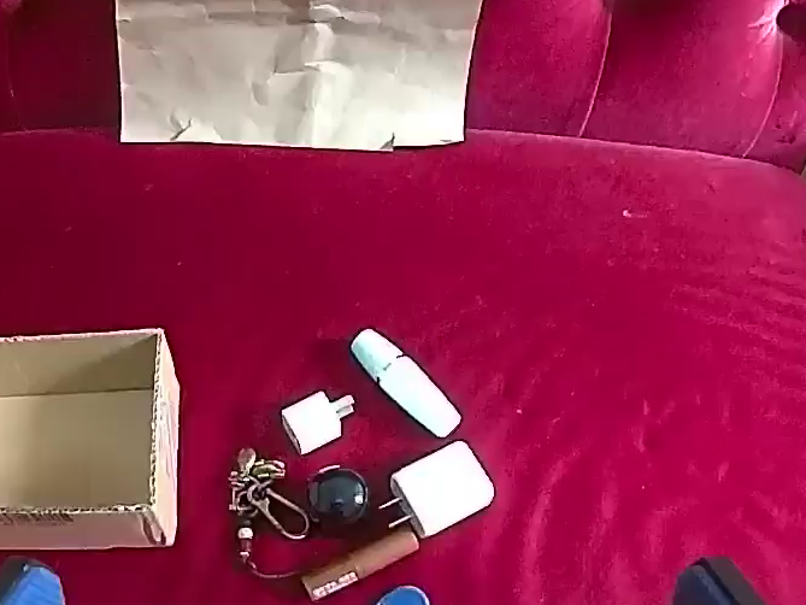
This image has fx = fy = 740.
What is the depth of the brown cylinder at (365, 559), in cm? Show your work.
Real size ≈ 7.3 cm
Edge pixels: (305, 590), (415, 535)
Apparent size = sqrt((415 - 305)^2 + (590 - 535)^2) = 123 px
Depth = focal length * real size / apparent size = 740 * 7.3 / 123 = 43.9 cm
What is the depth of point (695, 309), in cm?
55.3
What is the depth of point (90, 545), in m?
0.414
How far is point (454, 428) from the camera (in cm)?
47.9
